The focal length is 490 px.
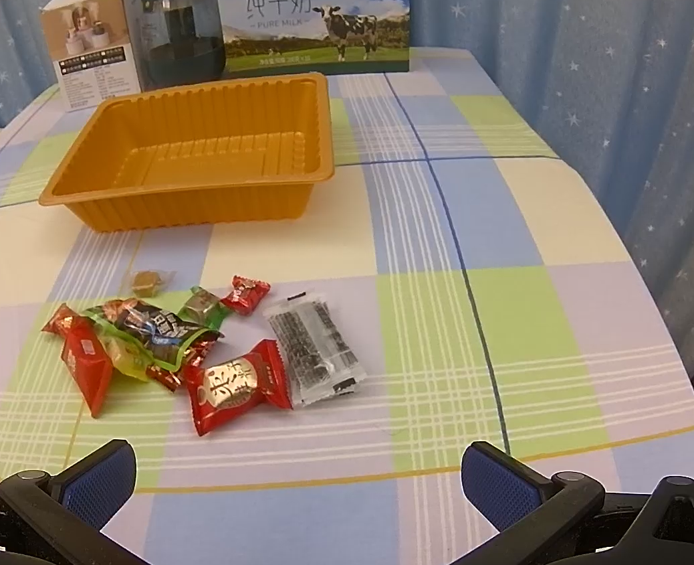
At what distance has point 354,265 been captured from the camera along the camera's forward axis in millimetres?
423

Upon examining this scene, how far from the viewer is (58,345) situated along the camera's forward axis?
36.1 centimetres

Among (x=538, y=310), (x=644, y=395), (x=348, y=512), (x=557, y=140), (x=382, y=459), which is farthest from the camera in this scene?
(x=557, y=140)

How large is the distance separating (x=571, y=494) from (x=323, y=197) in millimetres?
437

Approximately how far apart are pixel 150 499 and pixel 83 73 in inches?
26.64

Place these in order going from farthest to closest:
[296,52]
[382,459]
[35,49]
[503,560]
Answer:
[35,49] → [296,52] → [382,459] → [503,560]

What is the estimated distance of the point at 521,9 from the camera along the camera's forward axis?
78.1 centimetres

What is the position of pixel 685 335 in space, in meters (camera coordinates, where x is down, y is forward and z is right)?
(0.116, 1.111, 0.911)

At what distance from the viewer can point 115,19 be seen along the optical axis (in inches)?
24.40

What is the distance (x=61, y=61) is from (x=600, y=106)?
0.96m

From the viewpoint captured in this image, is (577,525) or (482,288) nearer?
(577,525)

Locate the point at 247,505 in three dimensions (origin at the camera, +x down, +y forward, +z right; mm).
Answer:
(133, 274, -58)

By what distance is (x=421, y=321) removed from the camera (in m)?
0.38

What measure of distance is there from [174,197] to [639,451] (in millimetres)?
425

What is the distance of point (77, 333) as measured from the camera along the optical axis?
32.6cm

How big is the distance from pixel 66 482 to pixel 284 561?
20.3 centimetres

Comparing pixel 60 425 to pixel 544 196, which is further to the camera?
pixel 544 196

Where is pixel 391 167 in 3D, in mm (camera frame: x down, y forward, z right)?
(-125, 533, 49)

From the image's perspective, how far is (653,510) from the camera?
0.07 metres

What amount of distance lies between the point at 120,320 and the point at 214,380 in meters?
0.10

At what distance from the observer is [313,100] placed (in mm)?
525

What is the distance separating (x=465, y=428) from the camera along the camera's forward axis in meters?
0.31

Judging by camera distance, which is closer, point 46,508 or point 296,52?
point 46,508
